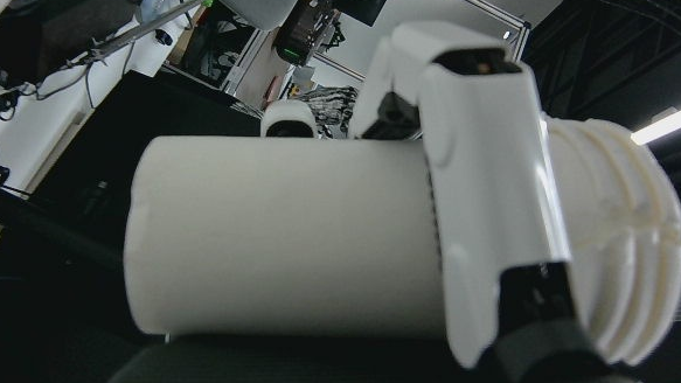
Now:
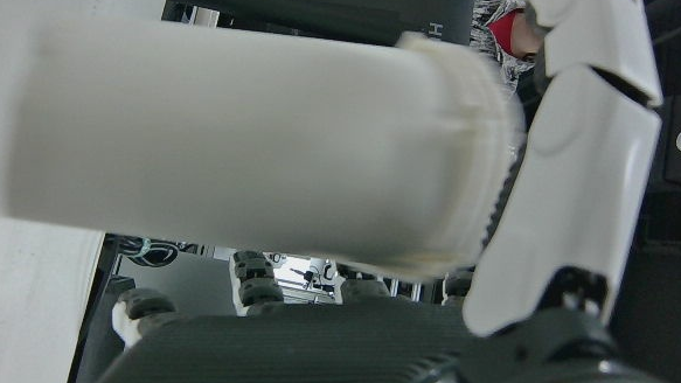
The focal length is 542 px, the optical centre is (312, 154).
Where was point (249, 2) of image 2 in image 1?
[4, 215]
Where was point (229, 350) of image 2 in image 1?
on the gripper
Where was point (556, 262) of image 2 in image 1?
moved
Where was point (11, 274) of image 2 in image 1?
out of view
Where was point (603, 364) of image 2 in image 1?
on the gripper
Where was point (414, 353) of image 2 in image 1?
on the gripper
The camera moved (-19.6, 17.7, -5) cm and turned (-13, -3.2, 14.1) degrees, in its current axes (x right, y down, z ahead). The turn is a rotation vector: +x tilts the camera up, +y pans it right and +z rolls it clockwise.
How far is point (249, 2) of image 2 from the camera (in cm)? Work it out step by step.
Same point in image 1: (4, 215)
Lens distortion: small
With the camera's turn undone = (4, 215) rotated by (13, 3.2, -14.1) degrees = (55, 159)
Disparity in x = 55 - 249 = -194 px
Pixels from centre = 55 - 312 = -257 px
Depth = (focal length * move right - pixels from centre * move ahead) / disparity = (542 * (-19.6) - (-257) * (-5)) / (-194) = (-10623.2 - 1285) / (-194) = -11908.2 / (-194) = 61.4 cm
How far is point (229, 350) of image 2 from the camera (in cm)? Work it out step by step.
Same point in image 1: it moves with the camera, so can't triangulate
Depth ≈ 9.9 cm
